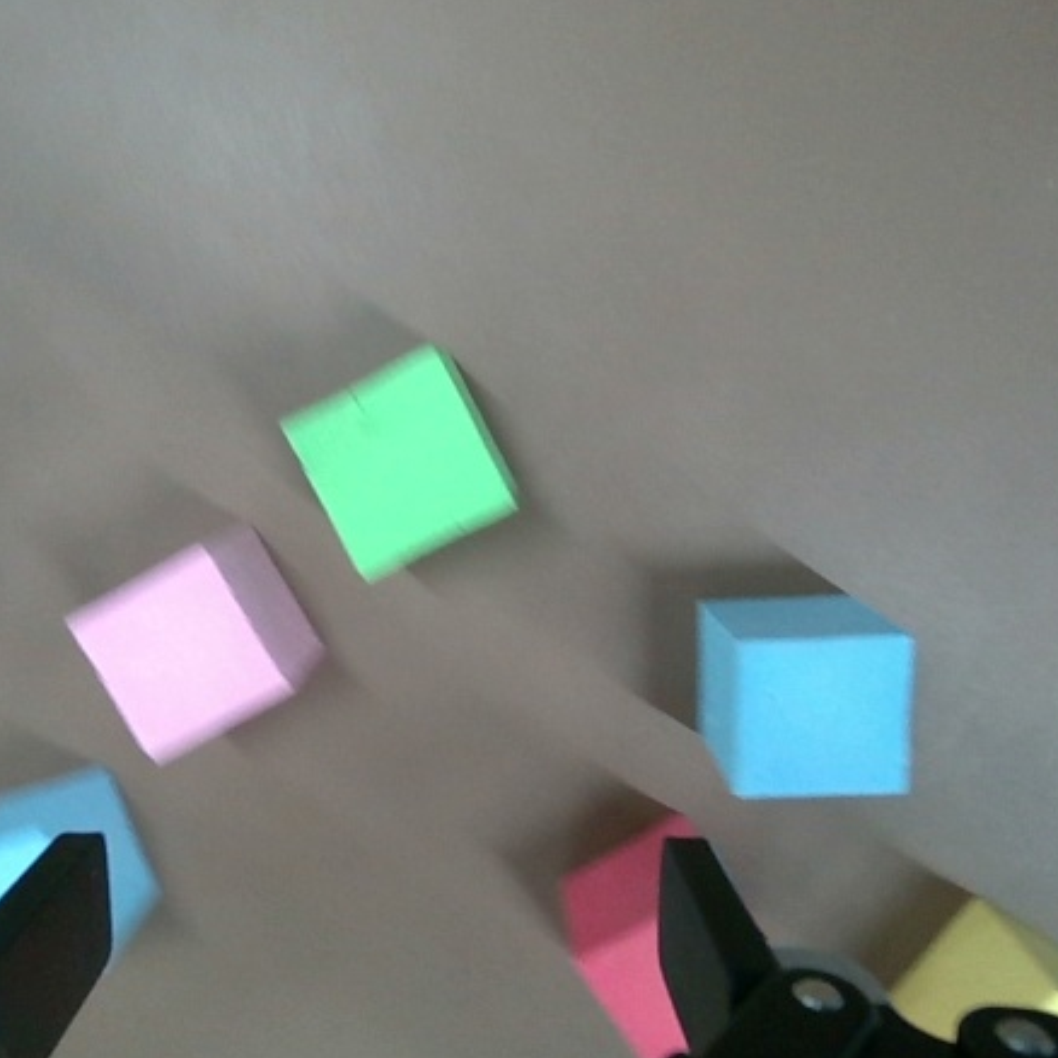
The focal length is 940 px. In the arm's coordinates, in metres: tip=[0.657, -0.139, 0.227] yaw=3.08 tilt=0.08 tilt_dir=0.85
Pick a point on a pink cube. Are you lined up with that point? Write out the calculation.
Pink cube: pixel (201, 641)
Going straight down, the gripper lands at: (445, 601)
Gap right in the image: about -0.086 m
Gap up in the image: about -0.001 m
Image right, in the arm's axes = (cos(yaw), sin(yaw)) = (cos(3.08), sin(3.08)) = (-0.998, 0.062)
Image up, in the arm's axes = (-sin(yaw), cos(yaw)) = (-0.062, -0.998)
Move = gap right * image right + gap up * image up = -0.086 * (-0.998, 0.062) + (-0.001) * (-0.062, -0.998) = (0.086, -0.004) m
New position = tip + move = (0.657, -0.139) + (0.086, -0.004) = (0.743, -0.143) m
Length of the move = sqrt(0.086^2 + (-0.004)^2) = 0.086 m
Lined up (within 0.02 m)? 0.086 >= 0.02, so no
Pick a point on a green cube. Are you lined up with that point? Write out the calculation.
Green cube: pixel (404, 467)
Going straight down, the gripper lands at: (445, 601)
Gap right in the image: about -0.010 m
Gap up in the image: about 0.062 m
Image right, in the arm's axes = (cos(yaw), sin(yaw)) = (cos(3.08), sin(3.08)) = (-0.998, 0.062)
Image up, in the arm's axes = (-sin(yaw), cos(yaw)) = (-0.062, -0.998)
Move = gap right * image right + gap up * image up = -0.010 * (-0.998, 0.062) + 0.062 * (-0.062, -0.998) = (0.006, -0.062) m
New position = tip + move = (0.657, -0.139) + (0.006, -0.062) = (0.663, -0.201) m
Length of the move = sqrt(0.006^2 + (-0.062)^2) = 0.062 m
Lined up (within 0.02 m)? 0.062 >= 0.02, so no
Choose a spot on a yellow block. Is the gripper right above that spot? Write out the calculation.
Yellow block: pixel (991, 960)
Going straight down, the gripper lands at: (445, 601)
Gap right in the image: about 0.221 m
Gap up in the image: about -0.144 m
Image right, in the arm's axes = (cos(yaw), sin(yaw)) = (cos(3.08), sin(3.08)) = (-0.998, 0.062)
Image up, in the arm's axes = (-sin(yaw), cos(yaw)) = (-0.062, -0.998)
Move = gap right * image right + gap up * image up = 0.221 * (-0.998, 0.062) + (-0.144) * (-0.062, -0.998) = (-0.212, 0.157) m
New position = tip + move = (0.657, -0.139) + (-0.212, 0.157) = (0.445, 0.018) m
Length of the move = sqrt((-0.212)^2 + 0.157^2) = 0.264 m
Lined up (within 0.02 m)? 0.264 >= 0.02, so no
